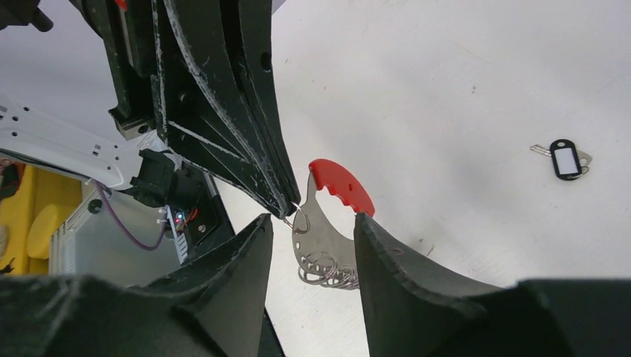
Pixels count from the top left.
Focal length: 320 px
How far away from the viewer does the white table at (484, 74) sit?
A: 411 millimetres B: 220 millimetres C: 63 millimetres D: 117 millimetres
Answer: A
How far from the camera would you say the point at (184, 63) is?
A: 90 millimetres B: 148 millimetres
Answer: B
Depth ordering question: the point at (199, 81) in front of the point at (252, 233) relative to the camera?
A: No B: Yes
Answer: A
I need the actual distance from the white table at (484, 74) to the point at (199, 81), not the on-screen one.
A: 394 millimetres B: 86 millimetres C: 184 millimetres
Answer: A
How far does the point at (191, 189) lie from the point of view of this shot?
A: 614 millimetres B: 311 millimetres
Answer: A
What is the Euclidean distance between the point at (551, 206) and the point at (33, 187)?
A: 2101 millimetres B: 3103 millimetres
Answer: B
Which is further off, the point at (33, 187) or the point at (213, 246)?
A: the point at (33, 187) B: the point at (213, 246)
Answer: A
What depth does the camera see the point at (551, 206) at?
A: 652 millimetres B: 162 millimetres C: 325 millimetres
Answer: C
